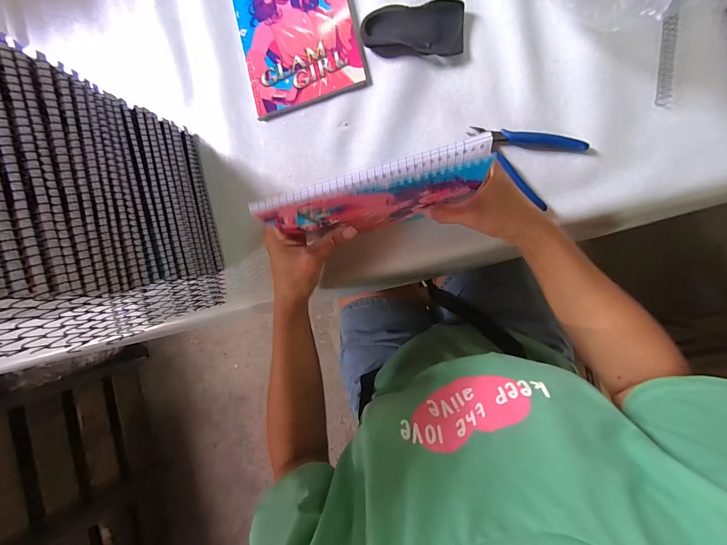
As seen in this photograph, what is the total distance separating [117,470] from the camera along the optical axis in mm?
1190

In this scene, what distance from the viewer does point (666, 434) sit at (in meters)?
0.219

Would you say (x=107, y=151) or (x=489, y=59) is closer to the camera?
(x=107, y=151)

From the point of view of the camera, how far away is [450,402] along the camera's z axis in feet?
0.938

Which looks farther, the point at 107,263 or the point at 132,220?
the point at 132,220

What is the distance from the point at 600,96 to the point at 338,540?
1.606 ft

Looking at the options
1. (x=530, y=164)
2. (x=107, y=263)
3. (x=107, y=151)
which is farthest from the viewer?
(x=530, y=164)

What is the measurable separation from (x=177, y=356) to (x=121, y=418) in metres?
0.306

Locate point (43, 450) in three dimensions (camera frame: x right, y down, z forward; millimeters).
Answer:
(-1038, 577, 1032)

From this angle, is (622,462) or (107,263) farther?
(107,263)

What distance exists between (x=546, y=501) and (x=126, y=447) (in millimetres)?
1559

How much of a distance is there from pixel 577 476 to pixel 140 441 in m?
1.566

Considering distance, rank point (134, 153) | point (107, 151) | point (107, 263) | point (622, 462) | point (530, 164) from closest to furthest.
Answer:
point (622, 462)
point (107, 263)
point (107, 151)
point (134, 153)
point (530, 164)

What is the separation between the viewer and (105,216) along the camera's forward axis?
0.275 metres

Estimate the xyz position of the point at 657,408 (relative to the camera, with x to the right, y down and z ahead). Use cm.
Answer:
(23.3, 10.7, 25.2)

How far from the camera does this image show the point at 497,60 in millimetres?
371

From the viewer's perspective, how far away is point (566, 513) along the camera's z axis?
172 mm

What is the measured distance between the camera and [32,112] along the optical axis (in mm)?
236

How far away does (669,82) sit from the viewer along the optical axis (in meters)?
0.338

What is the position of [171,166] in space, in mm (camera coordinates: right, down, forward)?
(-225, -124, 373)

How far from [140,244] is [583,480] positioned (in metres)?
0.391

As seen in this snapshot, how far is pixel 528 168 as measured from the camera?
1.199ft

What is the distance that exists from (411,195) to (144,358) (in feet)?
4.733
